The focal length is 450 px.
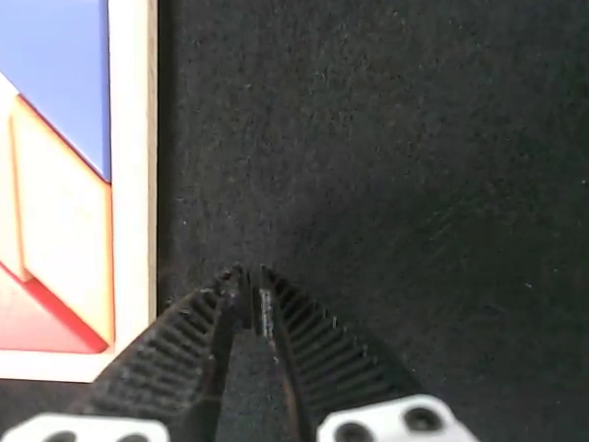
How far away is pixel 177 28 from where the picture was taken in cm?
12.2

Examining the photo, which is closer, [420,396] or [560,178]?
[420,396]

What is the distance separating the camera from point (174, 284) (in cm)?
13.8

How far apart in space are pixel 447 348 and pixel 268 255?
0.065 meters

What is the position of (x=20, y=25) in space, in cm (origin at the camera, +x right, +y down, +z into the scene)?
(-7.5, -5.3, 12.0)

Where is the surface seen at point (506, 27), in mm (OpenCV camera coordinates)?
(58, -53, 124)

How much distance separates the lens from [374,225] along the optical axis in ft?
0.443

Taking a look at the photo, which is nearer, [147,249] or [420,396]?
[420,396]

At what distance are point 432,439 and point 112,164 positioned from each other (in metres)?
0.106

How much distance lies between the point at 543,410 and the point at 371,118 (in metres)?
0.112

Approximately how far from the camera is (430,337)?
144 mm

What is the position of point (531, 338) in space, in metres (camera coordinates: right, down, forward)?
(0.075, 0.037, 0.145)

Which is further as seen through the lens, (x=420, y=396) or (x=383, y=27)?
(x=383, y=27)

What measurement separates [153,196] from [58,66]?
4.3 cm

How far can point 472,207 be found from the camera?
0.134m

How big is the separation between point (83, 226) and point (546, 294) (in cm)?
14.3

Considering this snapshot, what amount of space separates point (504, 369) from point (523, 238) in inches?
1.73

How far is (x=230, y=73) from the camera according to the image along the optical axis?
0.125 metres

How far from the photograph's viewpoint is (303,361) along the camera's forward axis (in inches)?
3.68

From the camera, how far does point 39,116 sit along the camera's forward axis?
0.125 metres

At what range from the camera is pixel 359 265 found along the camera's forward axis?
13.8 centimetres
